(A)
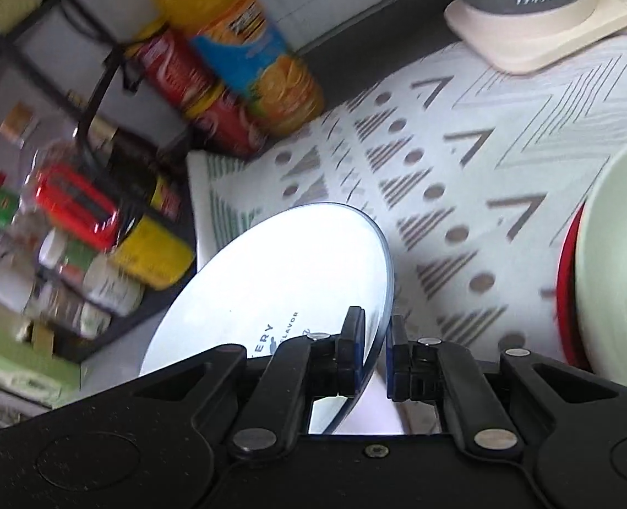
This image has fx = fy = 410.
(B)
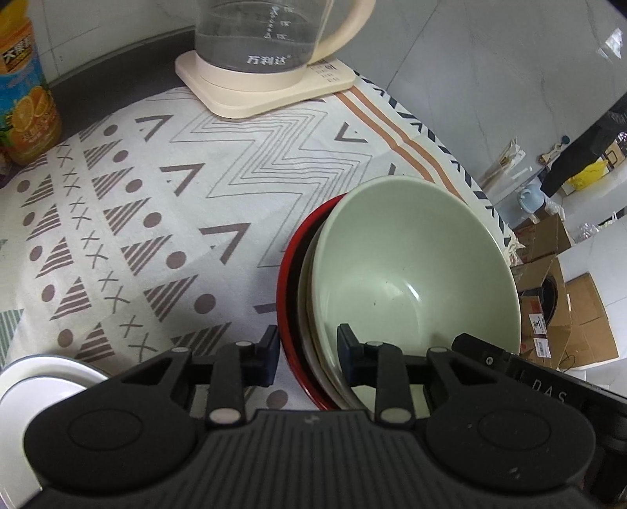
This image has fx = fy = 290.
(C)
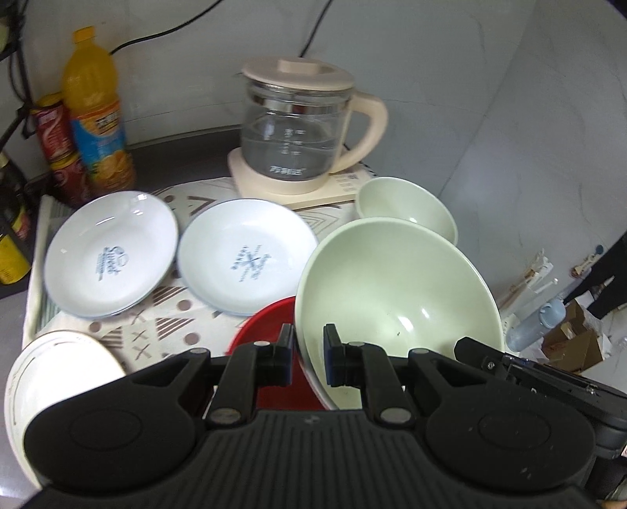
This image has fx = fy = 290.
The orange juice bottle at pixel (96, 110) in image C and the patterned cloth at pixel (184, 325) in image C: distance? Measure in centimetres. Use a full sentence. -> Going straight from the orange juice bottle at pixel (96, 110) in image C to the patterned cloth at pixel (184, 325) in image C covers 30.8 cm.
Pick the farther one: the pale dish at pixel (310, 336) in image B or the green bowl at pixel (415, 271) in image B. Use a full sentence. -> Between the pale dish at pixel (310, 336) in image B and the green bowl at pixel (415, 271) in image B, the object deeper in the scene is the green bowl.
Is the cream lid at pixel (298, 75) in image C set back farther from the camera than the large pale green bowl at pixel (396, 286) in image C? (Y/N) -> Y
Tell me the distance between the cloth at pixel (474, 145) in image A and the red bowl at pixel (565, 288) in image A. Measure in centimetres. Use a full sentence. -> The cloth at pixel (474, 145) in image A and the red bowl at pixel (565, 288) in image A sit about 19.2 cm from each other.
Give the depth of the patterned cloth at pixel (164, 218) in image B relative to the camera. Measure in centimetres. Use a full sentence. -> The estimated depth of the patterned cloth at pixel (164, 218) in image B from the camera is 23.2 cm.
